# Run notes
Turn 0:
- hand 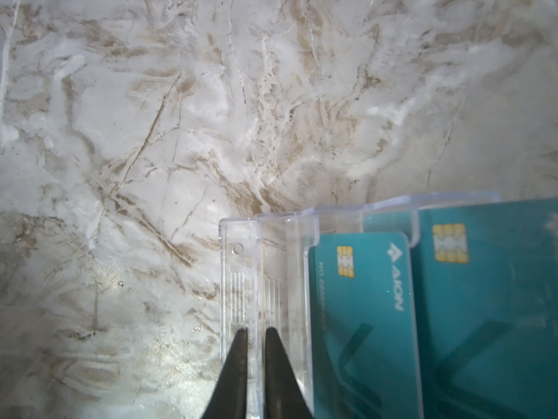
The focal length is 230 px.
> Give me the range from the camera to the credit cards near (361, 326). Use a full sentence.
The distance from the camera to the credit cards near (361, 326) is 3.4 inches.
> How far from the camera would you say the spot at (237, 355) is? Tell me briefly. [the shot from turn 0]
The scene depth at the spot at (237, 355) is 3.0 inches.
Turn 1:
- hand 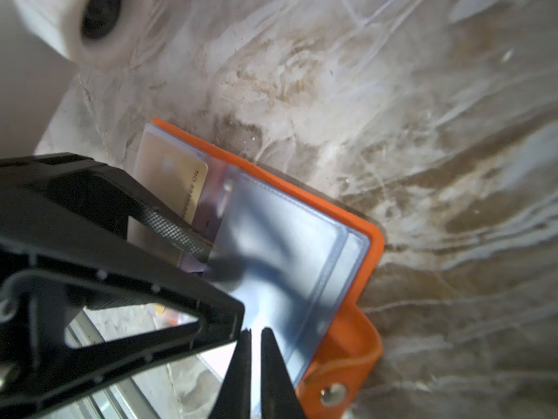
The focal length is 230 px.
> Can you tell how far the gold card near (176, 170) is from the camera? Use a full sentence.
The scene depth at the gold card near (176, 170) is 4.8 inches.
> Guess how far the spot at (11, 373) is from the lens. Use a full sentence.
Measured from the camera, the spot at (11, 373) is 2.4 inches away.
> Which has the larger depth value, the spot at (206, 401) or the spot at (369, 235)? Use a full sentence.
Looking at the spot at (206, 401) and the spot at (369, 235), the one further back is the spot at (206, 401).
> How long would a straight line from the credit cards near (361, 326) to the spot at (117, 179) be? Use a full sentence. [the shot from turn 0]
The actual distance between the credit cards near (361, 326) and the spot at (117, 179) is close to 7.3 inches.
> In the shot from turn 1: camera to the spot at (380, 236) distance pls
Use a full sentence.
Seen from the camera, the spot at (380, 236) lies at a depth of 3.6 inches.
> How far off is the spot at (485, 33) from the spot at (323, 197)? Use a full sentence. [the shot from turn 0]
Measured point to point, the spot at (323, 197) and the spot at (485, 33) are 6.4 inches apart.
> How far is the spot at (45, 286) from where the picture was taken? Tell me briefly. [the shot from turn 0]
The scene depth at the spot at (45, 286) is 6.4 inches.
